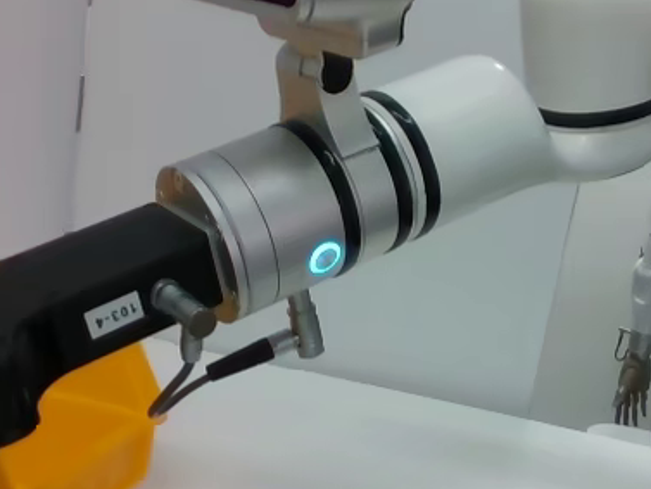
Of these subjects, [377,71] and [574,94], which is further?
[377,71]

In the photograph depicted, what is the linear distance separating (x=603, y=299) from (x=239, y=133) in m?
1.748

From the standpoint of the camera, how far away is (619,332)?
242.4cm

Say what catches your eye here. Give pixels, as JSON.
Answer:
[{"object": "yellow bin", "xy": [42, 444]}]

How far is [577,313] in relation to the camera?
2444 millimetres

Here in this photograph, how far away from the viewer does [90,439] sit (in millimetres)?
543

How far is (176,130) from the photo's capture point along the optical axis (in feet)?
2.796

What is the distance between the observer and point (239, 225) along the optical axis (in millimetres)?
360

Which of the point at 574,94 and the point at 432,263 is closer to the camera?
the point at 574,94

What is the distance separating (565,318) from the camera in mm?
2453

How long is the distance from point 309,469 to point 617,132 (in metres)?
0.324

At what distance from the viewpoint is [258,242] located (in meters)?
0.364

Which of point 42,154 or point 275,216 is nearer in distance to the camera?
point 275,216

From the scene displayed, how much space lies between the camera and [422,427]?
75.4 cm

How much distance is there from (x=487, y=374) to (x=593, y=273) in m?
1.667

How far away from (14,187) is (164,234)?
0.475 metres

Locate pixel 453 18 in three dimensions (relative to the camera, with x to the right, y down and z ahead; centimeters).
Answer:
(9.6, -16.9, 79.5)

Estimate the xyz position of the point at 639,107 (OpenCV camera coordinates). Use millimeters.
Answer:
(123, -54, 414)
